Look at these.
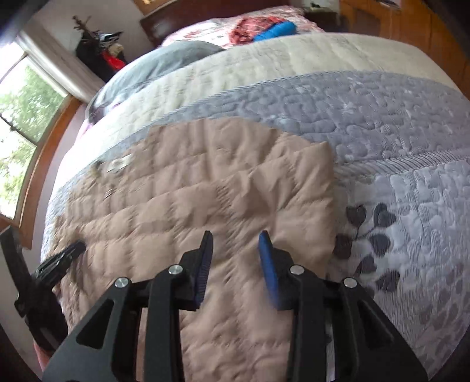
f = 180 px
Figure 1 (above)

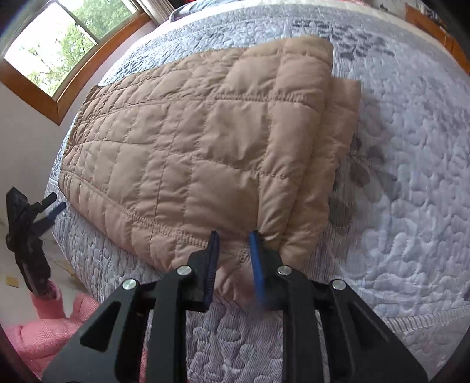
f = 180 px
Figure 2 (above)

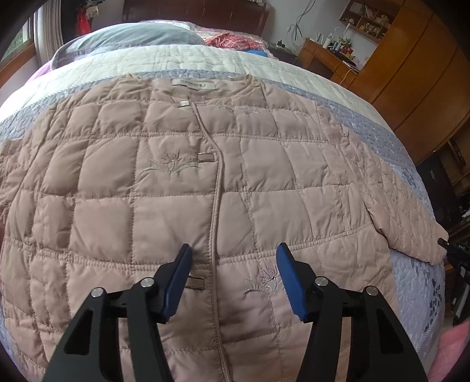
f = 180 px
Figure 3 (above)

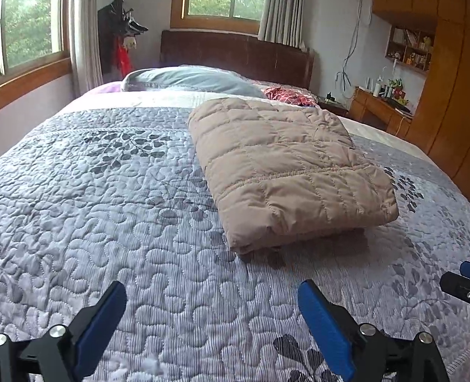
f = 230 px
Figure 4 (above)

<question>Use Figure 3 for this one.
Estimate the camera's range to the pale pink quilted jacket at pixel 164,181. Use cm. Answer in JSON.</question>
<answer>{"value_cm": 13.4}</answer>
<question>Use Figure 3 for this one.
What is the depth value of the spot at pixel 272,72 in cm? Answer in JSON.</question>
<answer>{"value_cm": 34.2}</answer>
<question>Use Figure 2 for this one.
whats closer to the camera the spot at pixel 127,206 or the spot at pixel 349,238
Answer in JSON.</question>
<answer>{"value": "spot at pixel 349,238"}</answer>
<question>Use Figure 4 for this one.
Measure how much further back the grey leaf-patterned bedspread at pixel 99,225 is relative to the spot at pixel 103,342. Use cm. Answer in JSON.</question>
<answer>{"value_cm": 17.5}</answer>
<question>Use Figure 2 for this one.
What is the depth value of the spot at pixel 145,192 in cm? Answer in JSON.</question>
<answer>{"value_cm": 14.8}</answer>
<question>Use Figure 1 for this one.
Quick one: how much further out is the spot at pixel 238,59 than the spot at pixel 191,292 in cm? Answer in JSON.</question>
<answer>{"value_cm": 21.3}</answer>
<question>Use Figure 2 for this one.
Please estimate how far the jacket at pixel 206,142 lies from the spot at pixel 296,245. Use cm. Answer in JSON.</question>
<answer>{"value_cm": 10.1}</answer>
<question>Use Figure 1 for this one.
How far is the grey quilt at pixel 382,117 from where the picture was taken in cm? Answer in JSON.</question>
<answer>{"value_cm": 14.5}</answer>
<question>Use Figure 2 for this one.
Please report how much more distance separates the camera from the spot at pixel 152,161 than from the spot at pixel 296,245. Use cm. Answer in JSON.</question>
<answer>{"value_cm": 4.0}</answer>
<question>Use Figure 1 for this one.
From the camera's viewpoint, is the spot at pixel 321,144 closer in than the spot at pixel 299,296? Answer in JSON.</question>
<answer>{"value": false}</answer>
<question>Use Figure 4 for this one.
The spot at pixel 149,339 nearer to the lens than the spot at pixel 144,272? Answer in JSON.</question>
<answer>{"value": true}</answer>
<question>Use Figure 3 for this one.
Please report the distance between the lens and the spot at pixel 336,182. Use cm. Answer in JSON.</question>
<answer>{"value_cm": 18.4}</answer>
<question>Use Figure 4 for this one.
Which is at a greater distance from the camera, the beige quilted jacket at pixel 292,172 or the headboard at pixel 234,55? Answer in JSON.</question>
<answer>{"value": "headboard"}</answer>
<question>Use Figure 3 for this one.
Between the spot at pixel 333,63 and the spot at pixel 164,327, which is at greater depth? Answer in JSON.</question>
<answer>{"value": "spot at pixel 333,63"}</answer>
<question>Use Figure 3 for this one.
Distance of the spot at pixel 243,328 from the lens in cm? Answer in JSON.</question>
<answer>{"value_cm": 9.5}</answer>
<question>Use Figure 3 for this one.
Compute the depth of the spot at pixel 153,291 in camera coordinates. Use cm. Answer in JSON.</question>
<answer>{"value_cm": 6.6}</answer>
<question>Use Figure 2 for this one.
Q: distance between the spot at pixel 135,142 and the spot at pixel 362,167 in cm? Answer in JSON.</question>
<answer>{"value_cm": 22.2}</answer>
